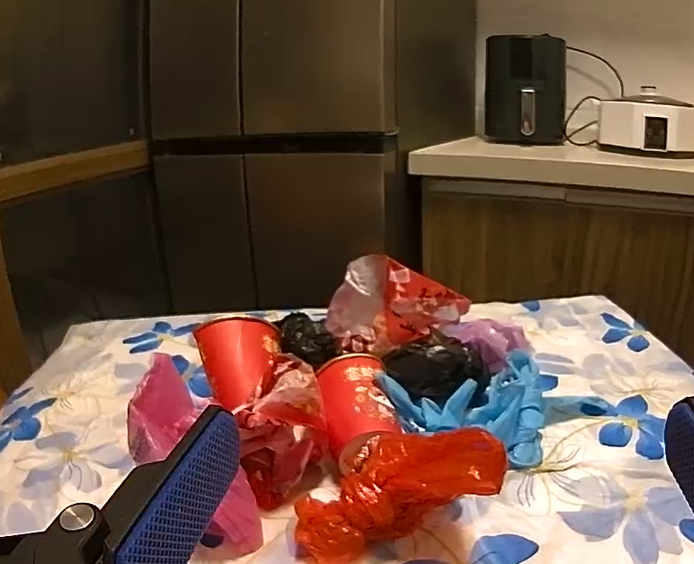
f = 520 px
Q1. Order the point at (94,494) and the point at (433,270) by distance to the camera: which is closest? Reply in plain English.
A1. The point at (94,494), I think.

Q2. More than 0.8m between the camera and the point at (75,103)? Answer yes or no.
A2. Yes.

Q3. Roughly how far is the point at (587,391) from the point at (433,270) in the actual scene? Roughly is fine. Reply in plain English.
A3. They're about 0.75m apart.

Q4. what depth is the point at (587,391) at
Roughly is fine. Reply in plain English.
A4. It's about 0.45m away.

Q5. Which would the camera see as farther away: the point at (155,101) or the point at (653,558)? Reply in plain English.
A5. Farther: the point at (155,101)

Q6. What distance is there between the point at (653,558) and the point at (94,494)? Roughly is fine. Reply in plain English.
A6. It's about 0.40m.

